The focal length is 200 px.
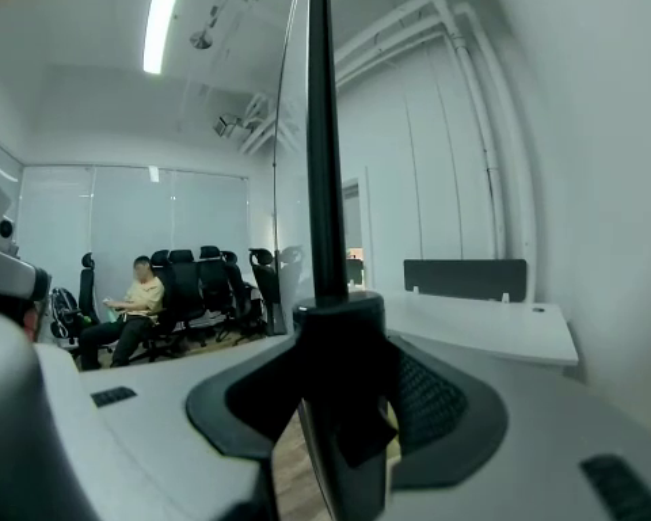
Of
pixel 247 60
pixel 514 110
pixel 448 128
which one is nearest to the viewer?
pixel 514 110

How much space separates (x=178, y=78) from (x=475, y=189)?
150.65 inches

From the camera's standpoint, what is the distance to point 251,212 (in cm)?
319.5

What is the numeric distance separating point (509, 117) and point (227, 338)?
3.440 m

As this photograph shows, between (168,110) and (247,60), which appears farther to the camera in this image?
(168,110)

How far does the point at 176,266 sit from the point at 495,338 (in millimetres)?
3099

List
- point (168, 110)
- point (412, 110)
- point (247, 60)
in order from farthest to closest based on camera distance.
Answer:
point (168, 110)
point (247, 60)
point (412, 110)

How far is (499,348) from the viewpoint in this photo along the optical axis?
0.547 metres

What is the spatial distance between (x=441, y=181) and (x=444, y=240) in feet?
1.342

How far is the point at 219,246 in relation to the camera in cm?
291.6

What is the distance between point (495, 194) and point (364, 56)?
1.547 metres

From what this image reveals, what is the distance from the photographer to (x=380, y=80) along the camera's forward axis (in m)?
1.391

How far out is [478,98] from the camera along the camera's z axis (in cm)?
83.7

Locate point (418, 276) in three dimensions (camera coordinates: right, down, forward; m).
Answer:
(0.637, 0.116, 1.330)

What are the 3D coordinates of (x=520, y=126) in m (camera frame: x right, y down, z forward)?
(1.090, -0.733, 0.713)

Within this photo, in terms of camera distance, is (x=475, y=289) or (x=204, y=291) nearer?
(x=475, y=289)

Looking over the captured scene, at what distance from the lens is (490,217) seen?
3.077 feet

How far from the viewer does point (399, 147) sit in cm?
138.5

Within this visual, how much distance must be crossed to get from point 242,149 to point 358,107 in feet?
6.857

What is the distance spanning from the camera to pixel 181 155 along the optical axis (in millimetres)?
2450

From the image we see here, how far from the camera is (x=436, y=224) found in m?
1.266

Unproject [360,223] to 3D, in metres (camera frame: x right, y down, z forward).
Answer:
(0.307, -0.331, 1.780)

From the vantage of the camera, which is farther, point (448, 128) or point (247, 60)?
point (247, 60)
